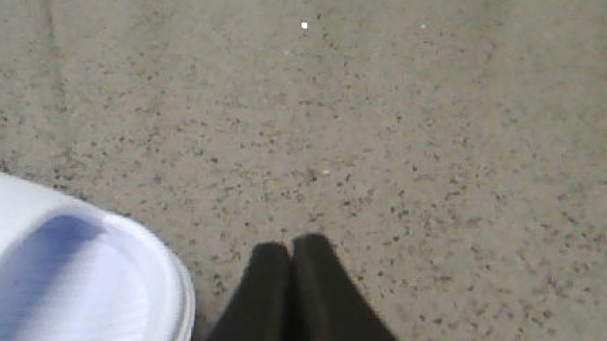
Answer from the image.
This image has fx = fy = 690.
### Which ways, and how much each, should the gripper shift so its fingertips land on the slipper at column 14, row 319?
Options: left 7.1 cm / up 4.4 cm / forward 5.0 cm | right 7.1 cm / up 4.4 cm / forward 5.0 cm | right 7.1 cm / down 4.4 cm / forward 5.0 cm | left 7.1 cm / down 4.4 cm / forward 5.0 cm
left 7.1 cm / down 4.4 cm / forward 5.0 cm

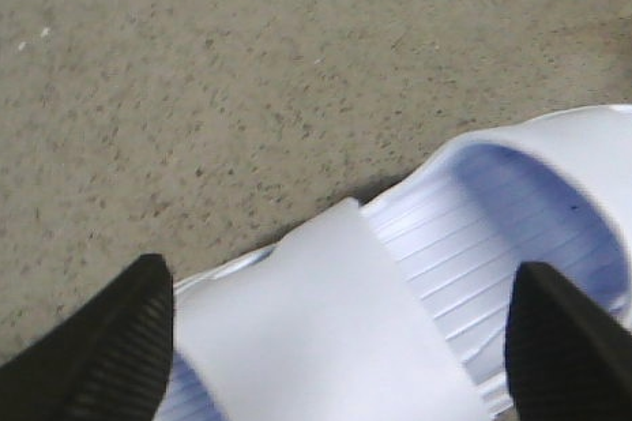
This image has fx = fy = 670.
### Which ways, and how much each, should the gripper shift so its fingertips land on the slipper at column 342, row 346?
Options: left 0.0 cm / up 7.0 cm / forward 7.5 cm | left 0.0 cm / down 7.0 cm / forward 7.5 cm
left 0.0 cm / down 7.0 cm / forward 7.5 cm

